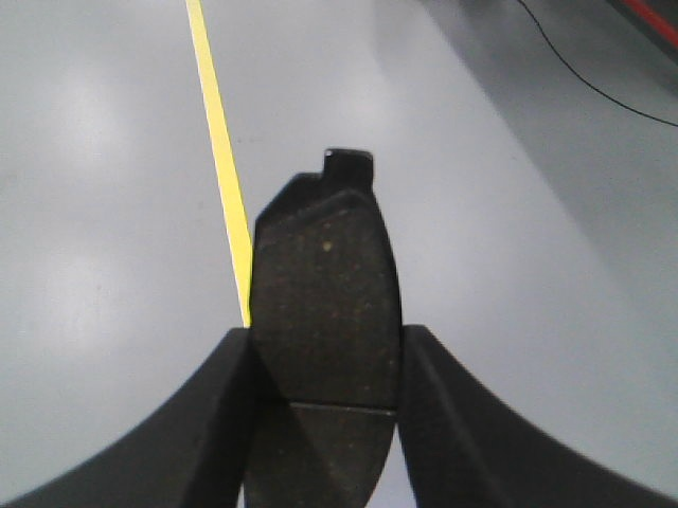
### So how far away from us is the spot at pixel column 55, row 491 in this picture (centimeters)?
About 6.6 centimeters.

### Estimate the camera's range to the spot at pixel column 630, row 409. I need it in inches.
About 47.2 inches.

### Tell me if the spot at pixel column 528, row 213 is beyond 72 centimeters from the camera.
Yes.

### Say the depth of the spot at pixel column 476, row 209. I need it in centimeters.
About 138.6 centimeters.

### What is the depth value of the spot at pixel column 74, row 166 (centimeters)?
About 135.0 centimeters.

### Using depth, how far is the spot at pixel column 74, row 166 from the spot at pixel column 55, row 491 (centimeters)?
About 143.6 centimeters.

